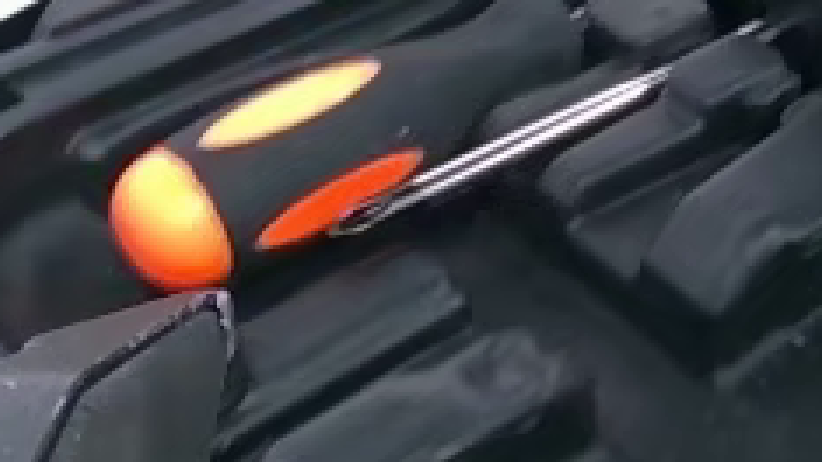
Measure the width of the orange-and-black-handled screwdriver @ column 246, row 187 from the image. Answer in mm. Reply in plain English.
For the orange-and-black-handled screwdriver @ column 246, row 187, the width is 22 millimetres.
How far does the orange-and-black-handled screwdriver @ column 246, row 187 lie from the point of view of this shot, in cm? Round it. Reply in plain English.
From the viewpoint of this photo, the orange-and-black-handled screwdriver @ column 246, row 187 is 20 centimetres away.
